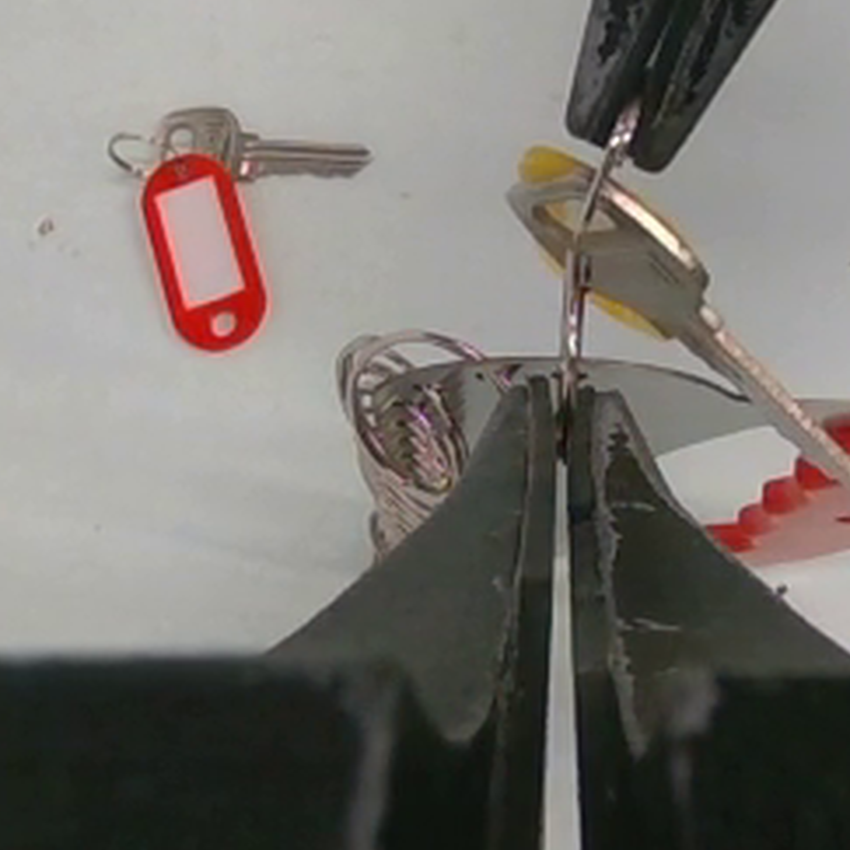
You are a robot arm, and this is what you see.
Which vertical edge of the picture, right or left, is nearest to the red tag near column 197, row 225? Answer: left
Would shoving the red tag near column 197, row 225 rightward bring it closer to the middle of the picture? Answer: yes
